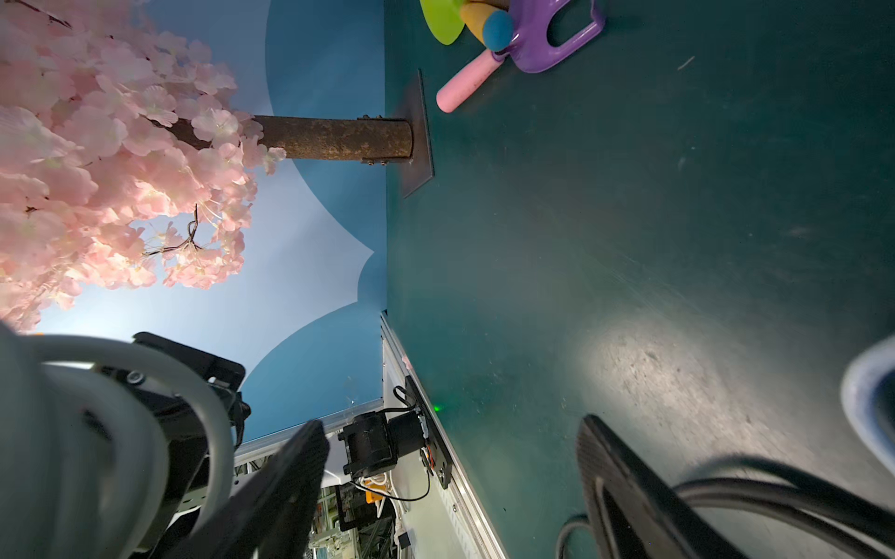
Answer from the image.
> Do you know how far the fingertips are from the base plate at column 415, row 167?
It's 44.0cm.
